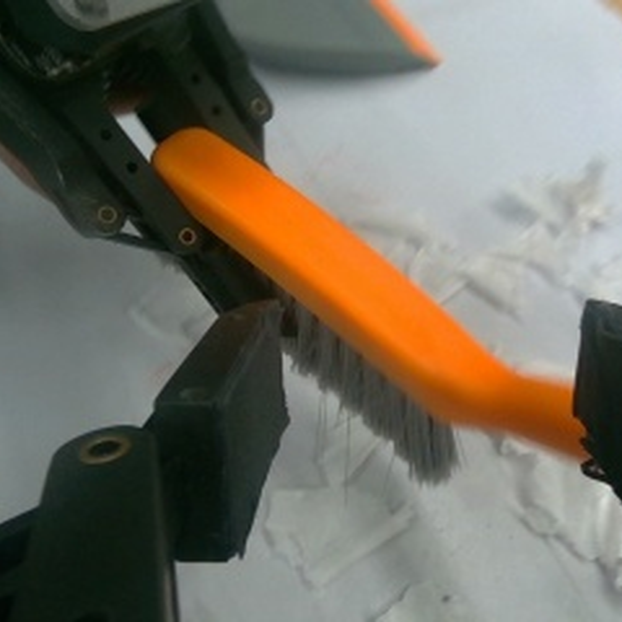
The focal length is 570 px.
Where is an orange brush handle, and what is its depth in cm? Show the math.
Pixel: (322, 265)
Opposite edges: (156, 154), (578, 455)
Apparent size = sqrt((578 - 156)**2 + (455 - 154)**2) = 518 px
Physical size ~ 13.4 cm
Distance from the camera = focal length * physical size / apparent size = 570 * 13.4 / 518 = 14.7 cm
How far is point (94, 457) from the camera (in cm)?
6.7
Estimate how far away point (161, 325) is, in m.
0.268
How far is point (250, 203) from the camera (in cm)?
15.4
